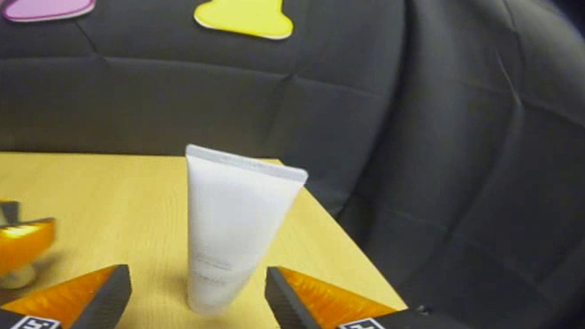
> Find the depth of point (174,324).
0.167 m.
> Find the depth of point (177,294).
0.195 m.
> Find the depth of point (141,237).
0.247 m.
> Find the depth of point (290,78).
0.487 m.
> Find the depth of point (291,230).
0.335 m.
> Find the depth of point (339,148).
0.618 m.
